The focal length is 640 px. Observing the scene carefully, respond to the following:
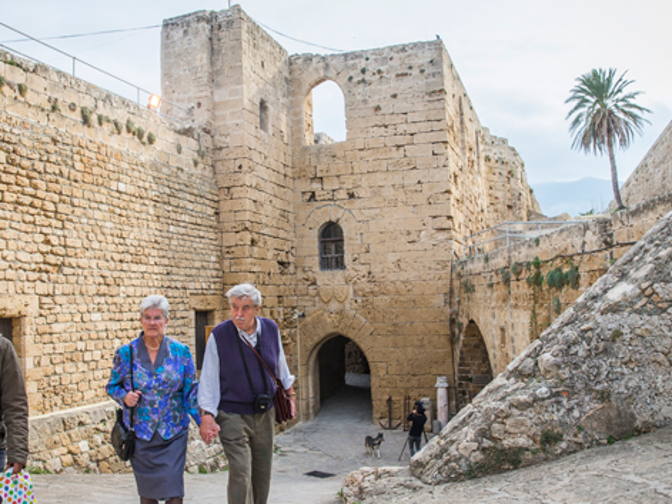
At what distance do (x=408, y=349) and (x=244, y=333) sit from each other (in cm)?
1133

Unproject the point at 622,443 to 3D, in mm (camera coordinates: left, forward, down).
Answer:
(-1721, 3955, 1154)

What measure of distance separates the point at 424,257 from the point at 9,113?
929 cm

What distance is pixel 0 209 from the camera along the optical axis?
8148mm

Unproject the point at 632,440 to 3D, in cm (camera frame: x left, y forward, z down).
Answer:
(-178, 395, 114)

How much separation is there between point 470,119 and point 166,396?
1652cm

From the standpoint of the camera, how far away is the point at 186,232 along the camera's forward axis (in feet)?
40.2

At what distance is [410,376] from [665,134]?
10.7 metres

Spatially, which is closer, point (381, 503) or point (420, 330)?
point (381, 503)

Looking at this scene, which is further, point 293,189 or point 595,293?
point 293,189

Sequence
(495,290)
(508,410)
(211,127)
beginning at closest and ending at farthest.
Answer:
(508,410) < (495,290) < (211,127)

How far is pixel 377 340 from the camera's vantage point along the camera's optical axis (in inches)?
593

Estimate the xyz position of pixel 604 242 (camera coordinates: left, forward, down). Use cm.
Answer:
(-264, 655, -9)

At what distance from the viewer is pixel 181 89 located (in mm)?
13681

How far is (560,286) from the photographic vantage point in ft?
24.7

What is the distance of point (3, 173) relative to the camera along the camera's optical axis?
825 centimetres

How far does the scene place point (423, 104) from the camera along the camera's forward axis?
15.2 meters

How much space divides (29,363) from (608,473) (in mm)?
7385

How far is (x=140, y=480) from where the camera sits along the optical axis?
3.60 meters

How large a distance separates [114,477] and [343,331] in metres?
8.21

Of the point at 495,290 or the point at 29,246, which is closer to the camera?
the point at 29,246

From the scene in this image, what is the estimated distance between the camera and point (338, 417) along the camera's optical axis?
50.9 ft

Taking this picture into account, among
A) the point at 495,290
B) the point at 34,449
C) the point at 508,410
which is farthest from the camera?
the point at 495,290
